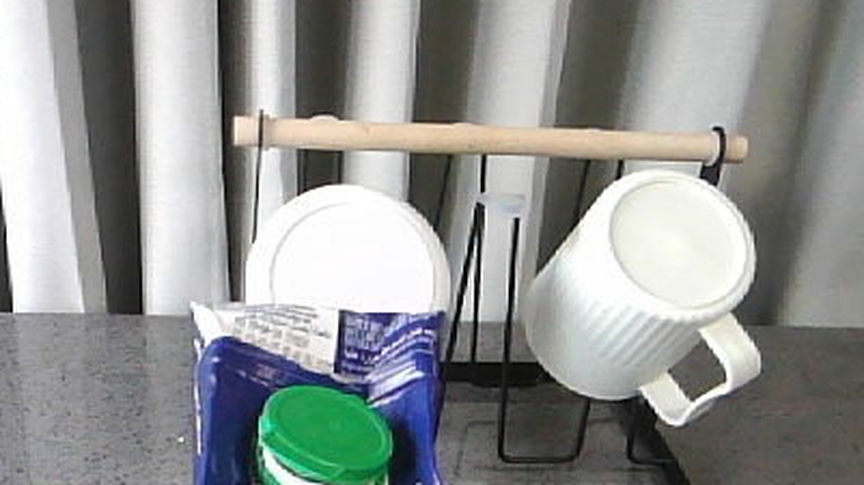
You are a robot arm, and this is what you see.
- the cup at pixel (647, 281) width, estimated (cm): 9.9
